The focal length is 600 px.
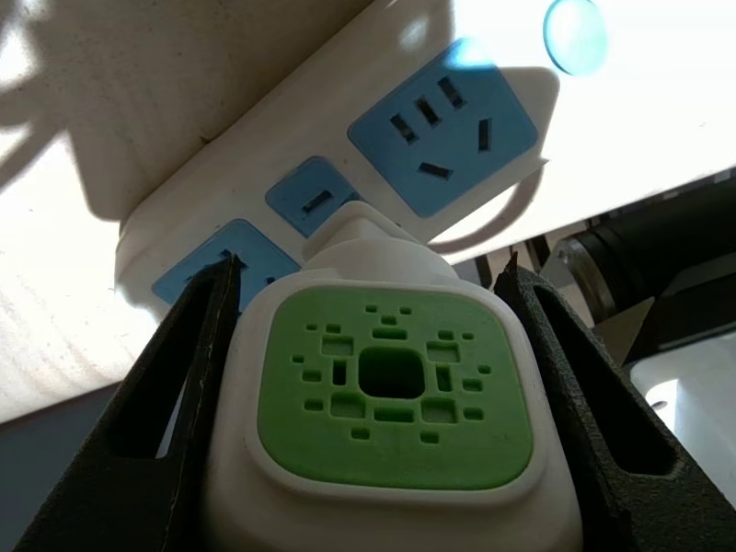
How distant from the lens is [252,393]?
7.8 cm

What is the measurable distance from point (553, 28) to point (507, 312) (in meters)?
0.089

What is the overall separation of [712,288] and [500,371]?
1.228 feet

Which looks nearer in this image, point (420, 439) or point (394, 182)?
point (420, 439)

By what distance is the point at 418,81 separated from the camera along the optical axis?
147 mm

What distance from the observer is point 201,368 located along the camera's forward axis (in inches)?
3.52

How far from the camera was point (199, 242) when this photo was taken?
0.164m

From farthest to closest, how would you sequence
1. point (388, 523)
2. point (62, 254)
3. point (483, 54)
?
point (62, 254) → point (483, 54) → point (388, 523)

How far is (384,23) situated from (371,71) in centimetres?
1.1

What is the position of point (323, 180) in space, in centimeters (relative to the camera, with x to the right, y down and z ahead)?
(-1.2, -2.5, 15.6)

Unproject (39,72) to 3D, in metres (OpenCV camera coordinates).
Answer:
(-0.084, -0.052, 0.148)

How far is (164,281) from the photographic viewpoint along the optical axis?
0.559ft

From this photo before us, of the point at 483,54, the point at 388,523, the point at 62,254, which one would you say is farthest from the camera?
the point at 62,254

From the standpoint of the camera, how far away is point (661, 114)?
7.99 inches

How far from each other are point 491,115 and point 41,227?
0.445 feet

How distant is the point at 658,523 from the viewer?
0.229 ft

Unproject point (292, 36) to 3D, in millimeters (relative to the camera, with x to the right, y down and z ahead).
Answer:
(-20, -62, 156)

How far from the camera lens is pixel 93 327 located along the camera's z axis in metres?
0.210

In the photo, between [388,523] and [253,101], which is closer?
[388,523]

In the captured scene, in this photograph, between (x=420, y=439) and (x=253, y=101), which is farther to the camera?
(x=253, y=101)

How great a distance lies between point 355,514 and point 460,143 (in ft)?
0.367

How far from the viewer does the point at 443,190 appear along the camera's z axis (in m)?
0.165
